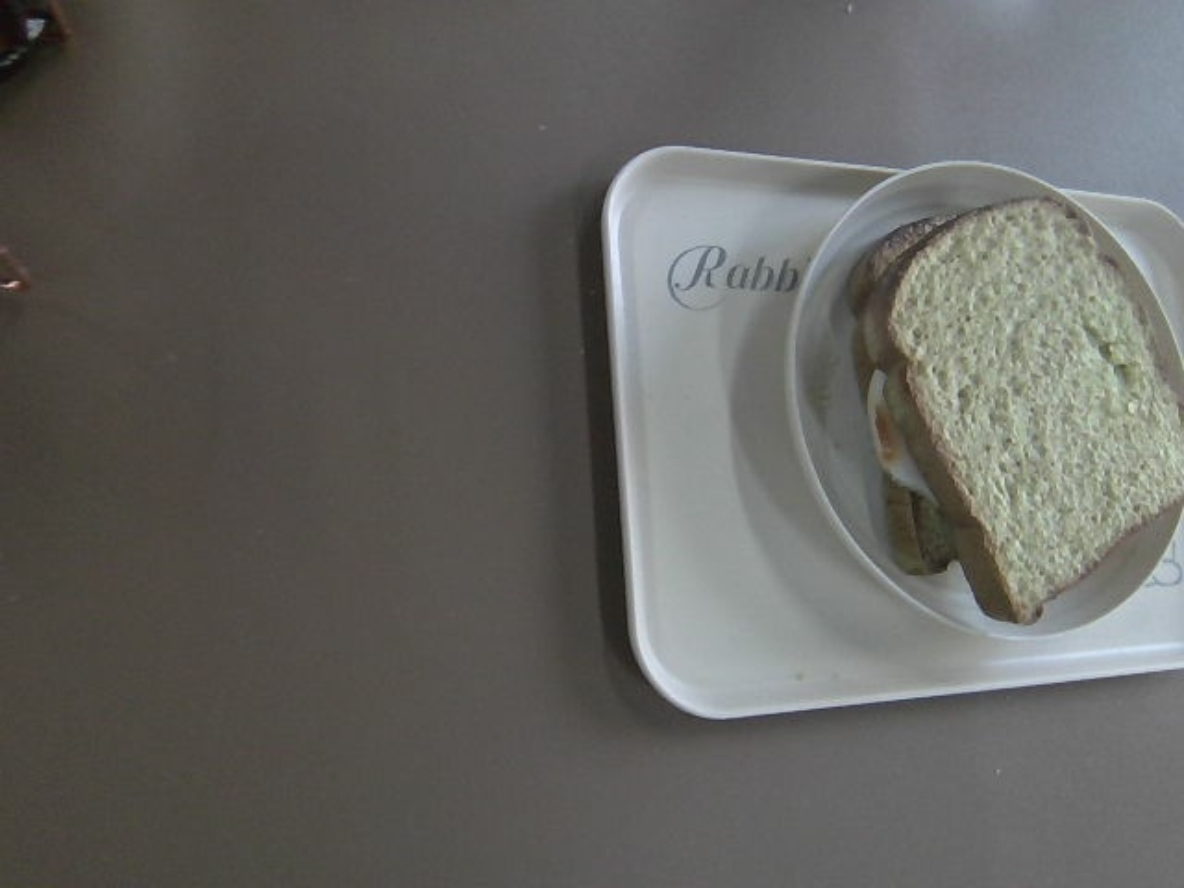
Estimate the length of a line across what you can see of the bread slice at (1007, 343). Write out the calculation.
Actual size ~ 14.0 cm
Edges: (952, 221), (1104, 554)
Size in the image = sqrt((1104 - 952)**2 + (554 - 221)**2) = 366 px
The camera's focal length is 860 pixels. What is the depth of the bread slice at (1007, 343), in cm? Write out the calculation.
Depth = focal length * actual size / size in the image = 860 * 14.0 / 366 = 32.9 cm
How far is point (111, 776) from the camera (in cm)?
26.2
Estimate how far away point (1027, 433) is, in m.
0.320
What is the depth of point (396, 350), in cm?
30.6
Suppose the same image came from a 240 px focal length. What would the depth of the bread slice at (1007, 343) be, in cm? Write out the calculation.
Depth = focal length * actual size / size in the image = 240 * 14.0 / 366 = 9.2 cm
